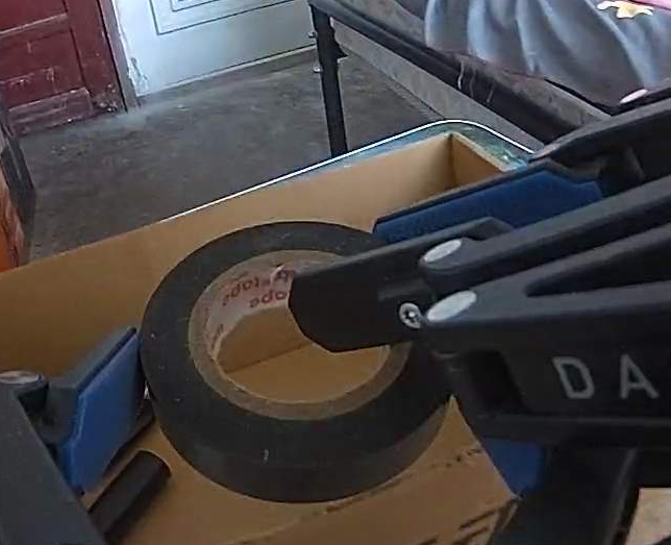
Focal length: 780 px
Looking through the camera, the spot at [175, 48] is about 2073mm away.
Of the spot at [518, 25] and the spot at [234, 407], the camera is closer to the spot at [234, 407].
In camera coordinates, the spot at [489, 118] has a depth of 1015mm.
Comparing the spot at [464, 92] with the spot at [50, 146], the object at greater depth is the spot at [50, 146].
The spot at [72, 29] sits 1932mm from the camera.
